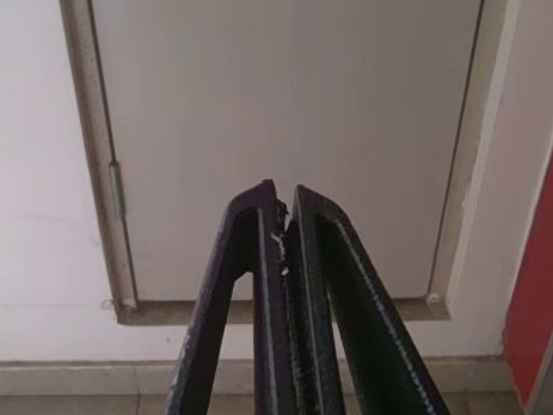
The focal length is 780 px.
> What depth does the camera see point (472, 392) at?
Close to 142.6 centimeters.
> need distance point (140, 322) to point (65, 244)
approx 21.1 centimeters
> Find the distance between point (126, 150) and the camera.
It's 114.1 centimeters away.
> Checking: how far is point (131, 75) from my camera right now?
Maybe 106.6 centimeters.
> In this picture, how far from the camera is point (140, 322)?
133.3 centimeters, roughly.
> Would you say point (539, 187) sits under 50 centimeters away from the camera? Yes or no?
no
